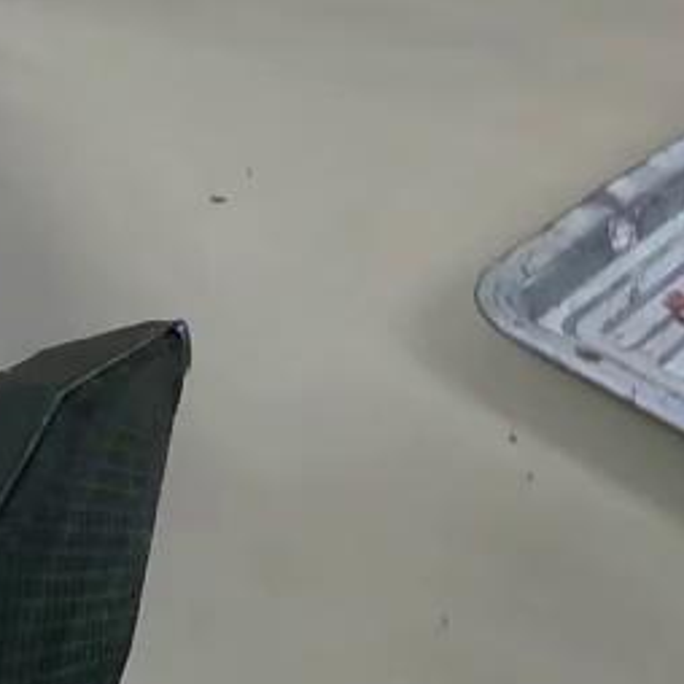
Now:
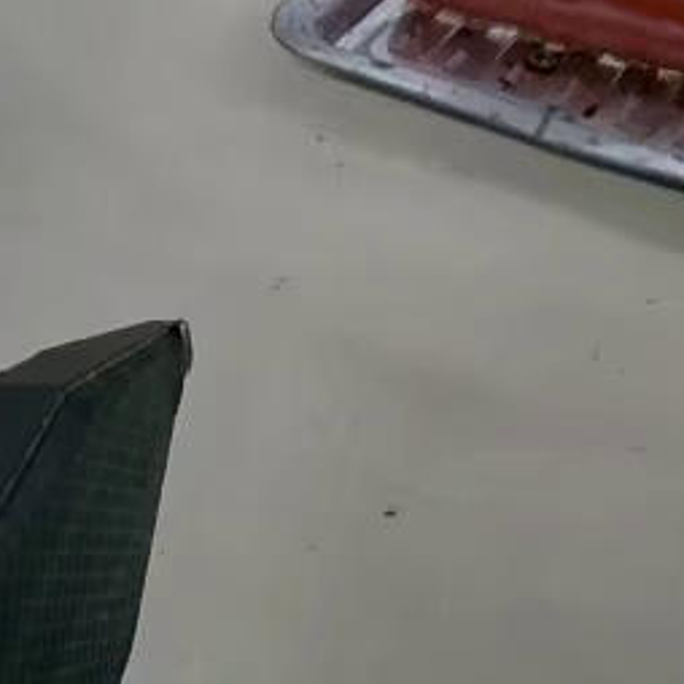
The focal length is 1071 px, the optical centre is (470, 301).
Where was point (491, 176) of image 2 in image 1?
out of view
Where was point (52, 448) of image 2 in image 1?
on the gripper
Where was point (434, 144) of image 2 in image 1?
[633, 460]
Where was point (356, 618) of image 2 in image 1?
out of view
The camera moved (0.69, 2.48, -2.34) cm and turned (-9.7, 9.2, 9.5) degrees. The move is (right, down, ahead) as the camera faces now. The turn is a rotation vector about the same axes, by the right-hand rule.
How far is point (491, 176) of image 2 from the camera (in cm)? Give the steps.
Same point in image 1: out of view, so can't triangulate
Depth by eye ≈ 20.6 cm
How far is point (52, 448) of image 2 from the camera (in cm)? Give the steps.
Same point in image 1: it moves with the camera, so can't triangulate
Depth by eye ≈ 7.0 cm
